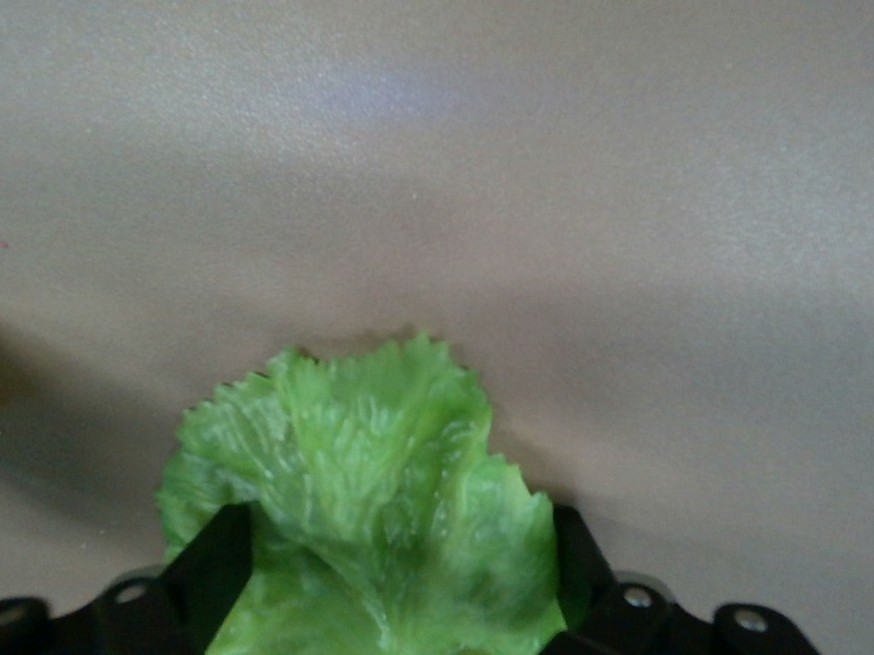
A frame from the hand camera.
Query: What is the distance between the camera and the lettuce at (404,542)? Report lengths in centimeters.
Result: I'd say 12.7 centimetres.
